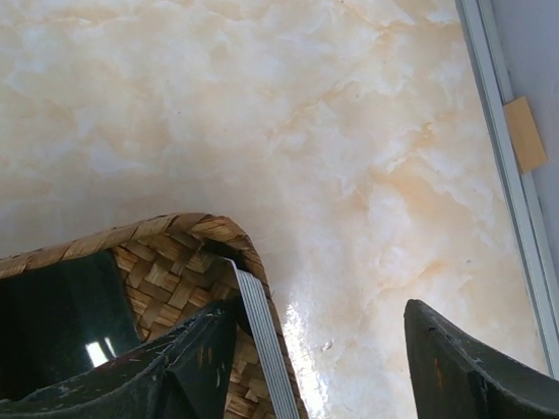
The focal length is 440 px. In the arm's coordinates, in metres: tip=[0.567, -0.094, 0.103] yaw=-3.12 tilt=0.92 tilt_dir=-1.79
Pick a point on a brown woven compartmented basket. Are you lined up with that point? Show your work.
Brown woven compartmented basket: pixel (177, 277)
Going straight down, the gripper lands at: (273, 289)
Error right in the picture ~ -0.046 m
Error up in the picture ~ 0.007 m
Picture right, in the arm's axes = (cos(yaw), sin(yaw)) = (cos(-3.12), sin(-3.12)) = (-1.000, -0.022)
Picture up, in the arm's axes = (-sin(yaw), cos(yaw)) = (0.022, -1.000)
Move = error right * picture right + error up * picture up = -0.046 * (-1.000, -0.022) + 0.007 * (0.022, -1.000) = (0.046, -0.006) m
New position = tip + move = (0.567, -0.094) + (0.046, -0.006) = (0.613, -0.100) m
Distance to move = sqrt(0.046**2 + (-0.006)**2) = 0.046 m
Lined up (within 0.02 m)? 0.046 >= 0.02, so no
